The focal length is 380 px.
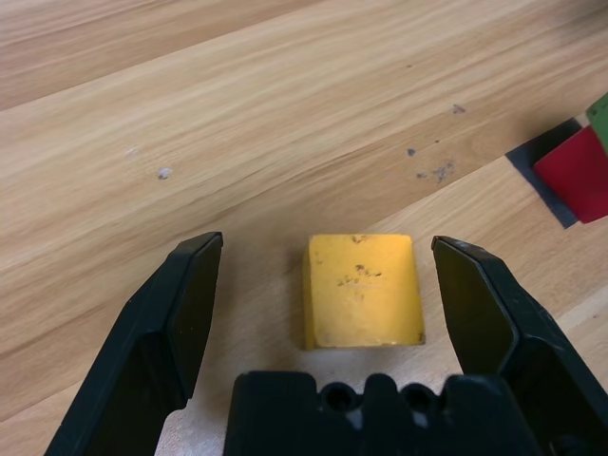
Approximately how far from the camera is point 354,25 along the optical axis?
0.728ft

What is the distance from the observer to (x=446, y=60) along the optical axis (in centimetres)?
21.8

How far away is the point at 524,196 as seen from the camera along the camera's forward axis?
19.1 cm

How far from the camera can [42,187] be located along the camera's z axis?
172 millimetres

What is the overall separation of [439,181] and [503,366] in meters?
0.124

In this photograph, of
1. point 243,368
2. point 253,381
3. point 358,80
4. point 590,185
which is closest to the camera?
point 253,381

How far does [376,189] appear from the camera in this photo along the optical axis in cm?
18.6

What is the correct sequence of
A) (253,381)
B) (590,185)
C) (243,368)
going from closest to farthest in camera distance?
1. (253,381)
2. (243,368)
3. (590,185)

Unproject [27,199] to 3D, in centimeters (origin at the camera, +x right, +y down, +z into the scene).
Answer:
(-12.5, -1.5, 16.9)

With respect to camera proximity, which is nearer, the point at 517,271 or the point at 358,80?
the point at 517,271

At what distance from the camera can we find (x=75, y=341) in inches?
5.91

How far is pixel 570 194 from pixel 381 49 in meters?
0.128

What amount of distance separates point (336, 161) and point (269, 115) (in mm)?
43

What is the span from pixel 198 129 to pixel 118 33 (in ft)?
0.256

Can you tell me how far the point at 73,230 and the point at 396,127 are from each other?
0.165m

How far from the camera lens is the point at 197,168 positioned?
18.1 centimetres

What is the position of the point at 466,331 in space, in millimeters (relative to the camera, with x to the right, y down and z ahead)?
(44, 27, 100)

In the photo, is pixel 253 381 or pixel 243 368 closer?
pixel 253 381

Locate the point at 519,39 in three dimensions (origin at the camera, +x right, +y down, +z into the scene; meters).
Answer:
(0.133, -0.118, 0.228)

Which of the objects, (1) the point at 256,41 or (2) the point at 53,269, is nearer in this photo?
(2) the point at 53,269

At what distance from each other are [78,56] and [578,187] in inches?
10.37

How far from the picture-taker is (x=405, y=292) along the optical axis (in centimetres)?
12.9

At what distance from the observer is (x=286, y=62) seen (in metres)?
0.208
